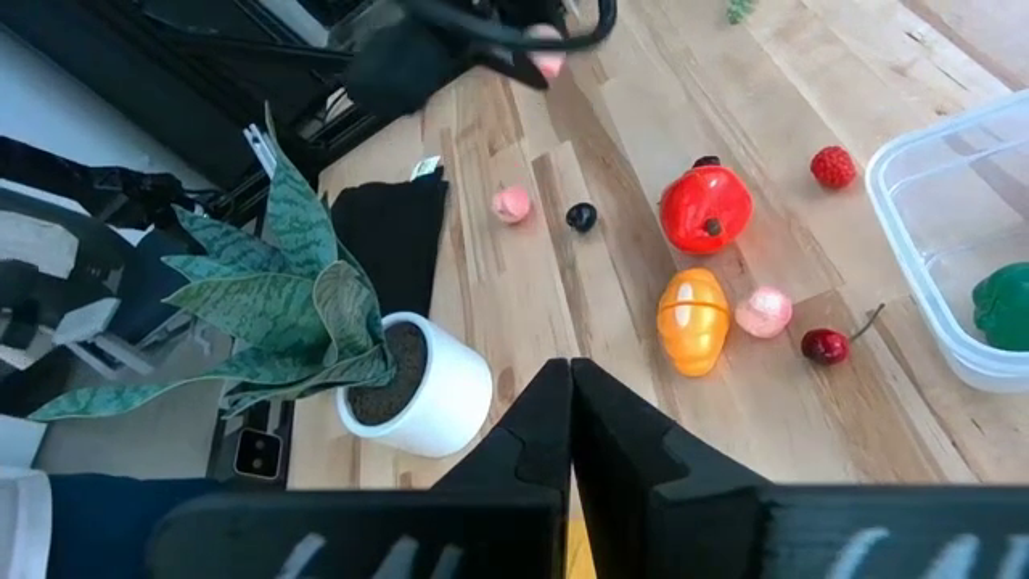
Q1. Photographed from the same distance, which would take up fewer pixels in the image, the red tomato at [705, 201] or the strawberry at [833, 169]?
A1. The strawberry

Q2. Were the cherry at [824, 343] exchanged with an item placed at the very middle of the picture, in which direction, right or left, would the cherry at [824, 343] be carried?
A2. Left

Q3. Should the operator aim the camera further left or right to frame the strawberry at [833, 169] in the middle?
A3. Right

